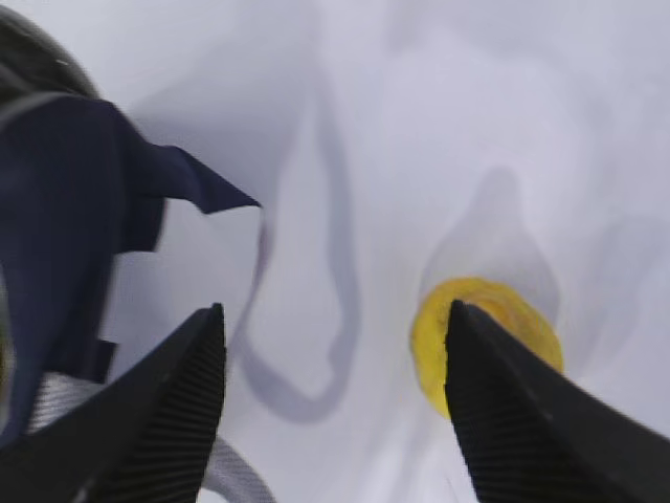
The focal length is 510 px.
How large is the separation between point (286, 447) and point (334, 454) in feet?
0.11

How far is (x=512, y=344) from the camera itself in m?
0.10

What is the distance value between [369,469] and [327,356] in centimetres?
7.4

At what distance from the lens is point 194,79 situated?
0.43 meters

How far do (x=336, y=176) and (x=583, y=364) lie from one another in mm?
194

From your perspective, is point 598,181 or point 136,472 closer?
point 136,472

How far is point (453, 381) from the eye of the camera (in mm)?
113

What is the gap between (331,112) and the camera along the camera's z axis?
0.38 metres

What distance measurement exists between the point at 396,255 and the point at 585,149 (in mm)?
129

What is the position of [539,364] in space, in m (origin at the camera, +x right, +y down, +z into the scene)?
(0.036, 0.023, 0.091)

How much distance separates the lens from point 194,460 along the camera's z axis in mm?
99

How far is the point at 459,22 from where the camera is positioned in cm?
34.7

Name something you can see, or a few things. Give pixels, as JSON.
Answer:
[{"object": "pear", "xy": [531, 334]}]

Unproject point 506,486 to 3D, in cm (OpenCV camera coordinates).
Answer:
(2.8, 4.2, 8.6)

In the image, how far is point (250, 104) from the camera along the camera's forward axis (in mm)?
407

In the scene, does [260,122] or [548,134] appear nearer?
[548,134]

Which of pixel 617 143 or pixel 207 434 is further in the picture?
pixel 617 143

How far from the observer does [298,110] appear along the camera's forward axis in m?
0.39
